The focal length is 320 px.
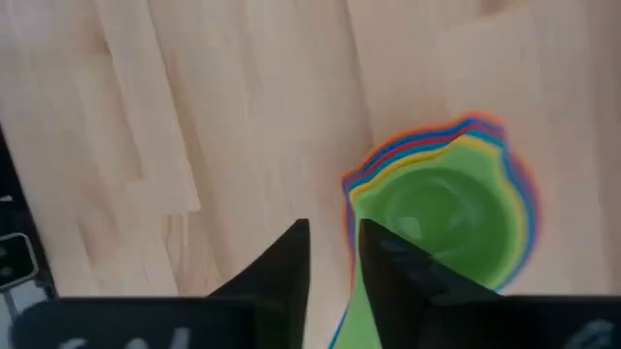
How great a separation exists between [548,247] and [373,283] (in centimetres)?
14.6

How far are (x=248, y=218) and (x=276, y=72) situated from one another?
10.4 centimetres

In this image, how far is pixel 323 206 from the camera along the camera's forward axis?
21.2 centimetres

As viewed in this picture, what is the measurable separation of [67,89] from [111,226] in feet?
0.395

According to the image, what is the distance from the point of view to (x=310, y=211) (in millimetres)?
216

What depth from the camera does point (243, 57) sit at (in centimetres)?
21.0

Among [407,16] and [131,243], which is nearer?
[407,16]

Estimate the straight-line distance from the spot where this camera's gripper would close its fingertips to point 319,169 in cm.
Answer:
10.2

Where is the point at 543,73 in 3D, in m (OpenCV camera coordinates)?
(0.123, -0.054, 0.163)

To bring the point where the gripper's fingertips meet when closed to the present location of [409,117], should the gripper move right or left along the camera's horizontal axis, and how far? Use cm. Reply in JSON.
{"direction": "right", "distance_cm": 5.0}

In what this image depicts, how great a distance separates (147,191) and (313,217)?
14.0 centimetres

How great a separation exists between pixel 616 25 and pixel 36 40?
39.3 centimetres

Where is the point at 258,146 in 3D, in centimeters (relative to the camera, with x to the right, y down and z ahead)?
(-3.3, -2.0, 21.9)

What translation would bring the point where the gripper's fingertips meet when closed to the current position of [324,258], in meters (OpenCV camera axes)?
(0.002, 0.038, 0.109)

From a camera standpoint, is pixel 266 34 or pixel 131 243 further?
pixel 131 243

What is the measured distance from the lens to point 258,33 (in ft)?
0.671

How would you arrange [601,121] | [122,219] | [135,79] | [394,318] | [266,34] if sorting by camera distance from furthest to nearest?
1. [122,219]
2. [135,79]
3. [266,34]
4. [601,121]
5. [394,318]

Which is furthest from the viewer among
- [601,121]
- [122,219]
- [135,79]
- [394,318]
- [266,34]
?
[122,219]

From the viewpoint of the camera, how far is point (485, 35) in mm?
167

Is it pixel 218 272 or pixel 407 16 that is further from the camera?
pixel 218 272

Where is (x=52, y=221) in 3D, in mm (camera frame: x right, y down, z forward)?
(-240, 43, 296)

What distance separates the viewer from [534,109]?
167 mm

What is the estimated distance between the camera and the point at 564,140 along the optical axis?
16.5cm

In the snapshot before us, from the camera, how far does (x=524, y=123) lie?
16.9 centimetres

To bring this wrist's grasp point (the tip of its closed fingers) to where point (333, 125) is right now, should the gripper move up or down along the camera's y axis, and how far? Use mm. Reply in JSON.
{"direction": "up", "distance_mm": 51}

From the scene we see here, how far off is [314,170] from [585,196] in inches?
5.93

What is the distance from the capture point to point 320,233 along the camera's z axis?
0.708ft
